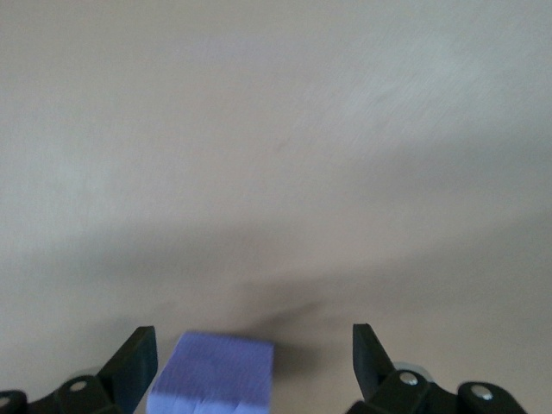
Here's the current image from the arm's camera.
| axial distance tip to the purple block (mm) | 7 |
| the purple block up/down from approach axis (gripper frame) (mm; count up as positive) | -29 |
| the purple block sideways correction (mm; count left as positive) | 21 |
